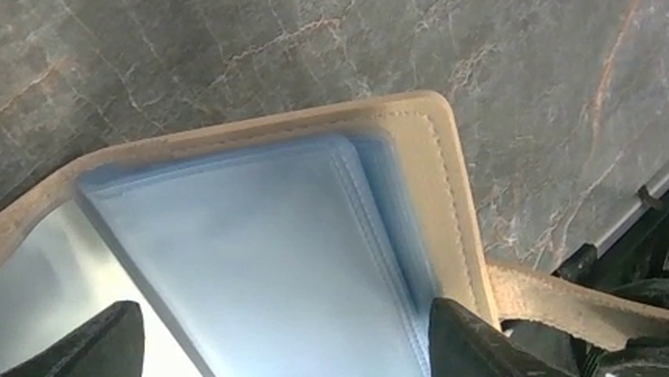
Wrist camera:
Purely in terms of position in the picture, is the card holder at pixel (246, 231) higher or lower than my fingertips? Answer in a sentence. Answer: The card holder at pixel (246, 231) is higher in the picture.
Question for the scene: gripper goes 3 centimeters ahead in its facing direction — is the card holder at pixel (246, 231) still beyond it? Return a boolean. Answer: false
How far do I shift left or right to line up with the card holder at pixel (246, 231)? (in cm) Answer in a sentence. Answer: The TCP must translate sideways to align with the card holder at pixel (246, 231), by 0.8 centimeters left.
